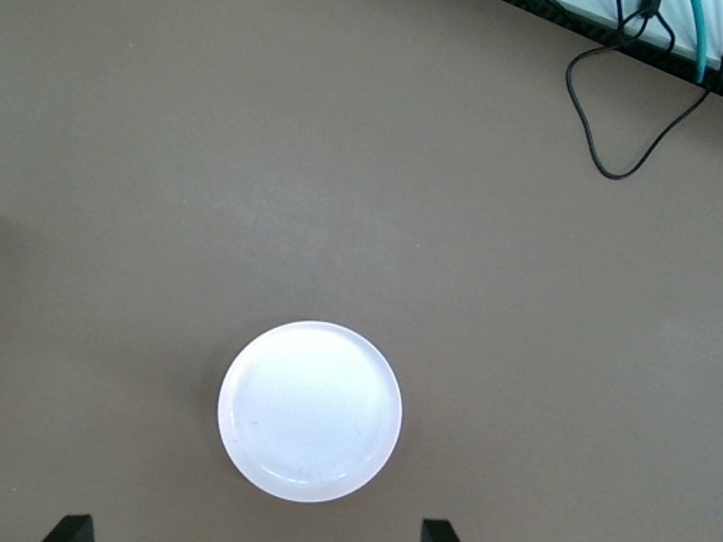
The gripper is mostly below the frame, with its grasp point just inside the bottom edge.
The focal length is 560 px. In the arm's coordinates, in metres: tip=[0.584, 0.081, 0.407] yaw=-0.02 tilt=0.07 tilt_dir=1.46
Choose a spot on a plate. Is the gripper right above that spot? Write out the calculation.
Plate: at (311, 398)
Going straight down, the gripper lands at: (283, 371)
Offset right in the picture ≈ 0.028 m
Offset up in the picture ≈ -0.029 m
Picture right, in the arm's axes = (cos(yaw), sin(yaw)) = (cos(-0.02), sin(-0.02)) = (1.000, -0.020)
Picture up, in the arm's axes = (-sin(yaw), cos(yaw)) = (0.020, 1.000)
Move = offset right × picture right + offset up × picture up = 0.028 × (1.000, -0.020) + (-0.029) × (0.020, 1.000) = (0.027, -0.030) m
Goal = tip + move = (0.584, 0.081) + (0.027, -0.030) = (0.611, 0.051) m
Distance to move = √(0.027² + (-0.030)²) = 0.040 m
Lined up (within 0.02 m)? 0.040 ≥ 0.02, so no
